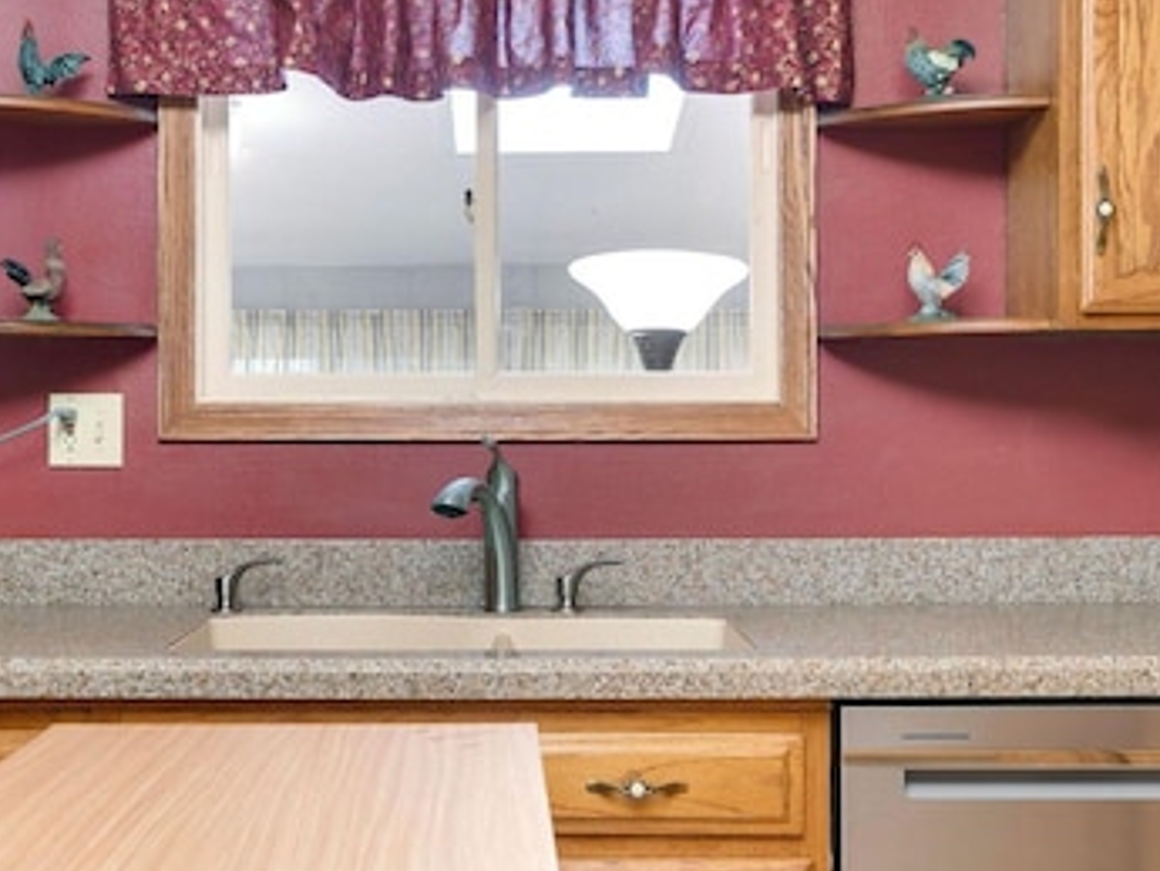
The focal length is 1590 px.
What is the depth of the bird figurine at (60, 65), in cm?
257.0
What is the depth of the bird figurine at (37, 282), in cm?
258.8
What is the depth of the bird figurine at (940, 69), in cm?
253.7
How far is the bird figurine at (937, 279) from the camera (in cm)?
252.0
